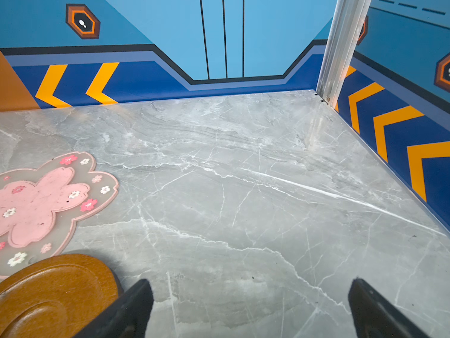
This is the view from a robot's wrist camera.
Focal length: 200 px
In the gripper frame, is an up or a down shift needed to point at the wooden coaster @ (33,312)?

Go down.

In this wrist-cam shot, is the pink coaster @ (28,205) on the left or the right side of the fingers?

Left, no doubt.

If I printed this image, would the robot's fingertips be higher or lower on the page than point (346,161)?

The robot's fingertips are lower in the image.

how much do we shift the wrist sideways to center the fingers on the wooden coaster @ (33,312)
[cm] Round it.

16 cm left, approximately.

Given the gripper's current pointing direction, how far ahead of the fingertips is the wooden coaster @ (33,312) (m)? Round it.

Approx. 0.03 m.

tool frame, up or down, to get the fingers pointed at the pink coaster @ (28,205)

Shift down.

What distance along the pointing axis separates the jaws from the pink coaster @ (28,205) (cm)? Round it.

The pink coaster @ (28,205): 12 cm.

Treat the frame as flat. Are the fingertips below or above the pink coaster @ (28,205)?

In the frame, the fingertips are below the pink coaster @ (28,205).

